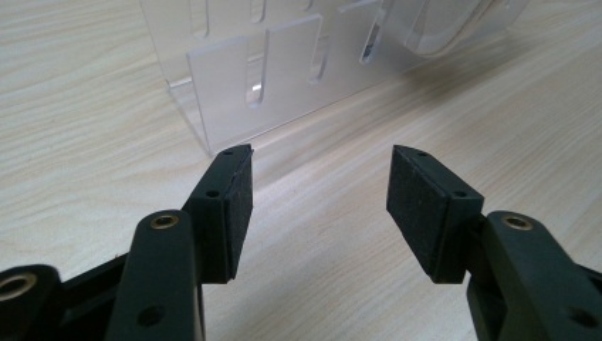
- Next, the distance between the spot at x=171, y=257 and the spot at x=36, y=43. Report lengths in centimetres. Reply in plain English.
- 23.6 cm or so.
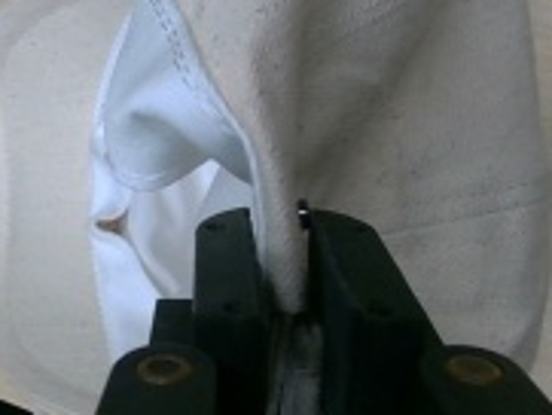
- Next, the distance between the spot at x=300, y=306 and the spot at x=135, y=373. Report lengths in centimetres. Reply in plain English.
- 3.2 cm or so.
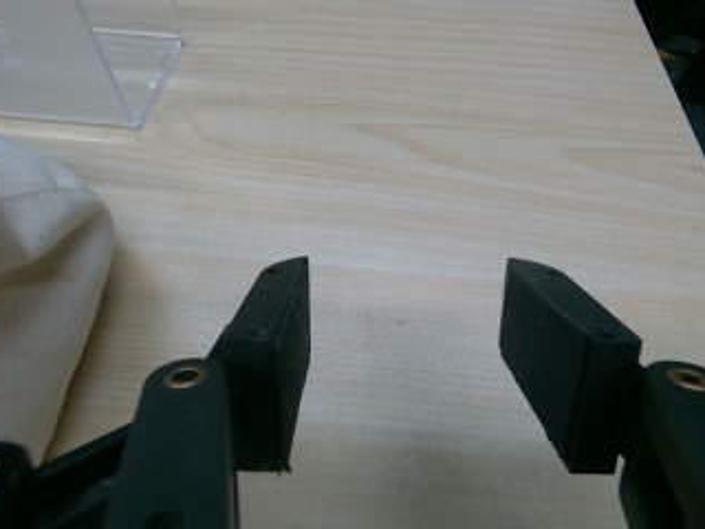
- Next, the distance between the spot at x=12, y=311 and the spot at x=468, y=481. Report lengths in centimetres. Reply in plain English.
- 11.9 cm or so.
